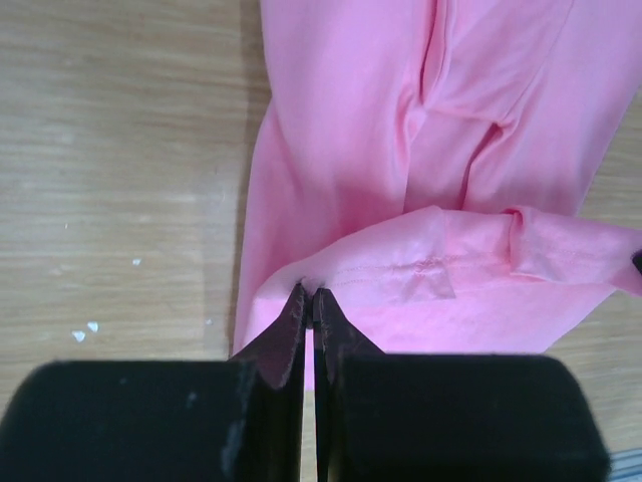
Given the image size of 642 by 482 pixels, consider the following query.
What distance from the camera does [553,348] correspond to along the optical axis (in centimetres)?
36.9

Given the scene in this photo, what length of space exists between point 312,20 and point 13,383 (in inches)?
10.41

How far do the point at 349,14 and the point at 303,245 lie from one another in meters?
0.113

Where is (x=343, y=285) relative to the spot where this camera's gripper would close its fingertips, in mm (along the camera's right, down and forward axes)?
(14, 2, 39)

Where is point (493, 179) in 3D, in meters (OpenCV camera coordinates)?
(0.103, -0.038, 0.236)

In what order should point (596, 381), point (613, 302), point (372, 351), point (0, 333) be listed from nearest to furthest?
1. point (372, 351)
2. point (0, 333)
3. point (613, 302)
4. point (596, 381)

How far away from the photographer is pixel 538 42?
0.678 ft

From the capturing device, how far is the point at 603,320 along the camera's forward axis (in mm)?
370

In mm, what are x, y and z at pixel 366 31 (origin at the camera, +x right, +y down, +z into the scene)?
(20, -96, 179)

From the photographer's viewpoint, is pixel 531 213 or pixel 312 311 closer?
pixel 312 311

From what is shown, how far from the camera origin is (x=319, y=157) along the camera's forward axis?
198mm

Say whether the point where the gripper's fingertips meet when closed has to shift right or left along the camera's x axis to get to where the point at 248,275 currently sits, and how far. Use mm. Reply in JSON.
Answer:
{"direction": "left", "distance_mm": 39}

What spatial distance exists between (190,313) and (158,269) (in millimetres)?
37

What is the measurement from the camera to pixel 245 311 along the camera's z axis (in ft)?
0.789

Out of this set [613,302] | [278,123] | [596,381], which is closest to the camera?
[278,123]

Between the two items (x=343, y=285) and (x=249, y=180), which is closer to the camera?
(x=343, y=285)

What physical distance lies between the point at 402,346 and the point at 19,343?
0.756 ft

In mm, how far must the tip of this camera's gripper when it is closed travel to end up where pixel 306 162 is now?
77

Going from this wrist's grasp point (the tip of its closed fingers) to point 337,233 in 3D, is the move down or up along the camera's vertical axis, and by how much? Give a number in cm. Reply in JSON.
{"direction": "up", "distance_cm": 2.4}

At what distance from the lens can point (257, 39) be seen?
0.179 metres

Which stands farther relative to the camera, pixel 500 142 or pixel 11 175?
pixel 500 142

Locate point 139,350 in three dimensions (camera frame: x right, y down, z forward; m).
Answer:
(-0.115, 0.068, 0.248)

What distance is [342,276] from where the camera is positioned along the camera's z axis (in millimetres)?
185

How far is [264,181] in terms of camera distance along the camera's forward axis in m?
0.205

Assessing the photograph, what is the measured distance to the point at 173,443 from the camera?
0.097ft

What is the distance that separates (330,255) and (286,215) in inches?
1.67

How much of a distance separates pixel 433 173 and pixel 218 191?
0.123 m
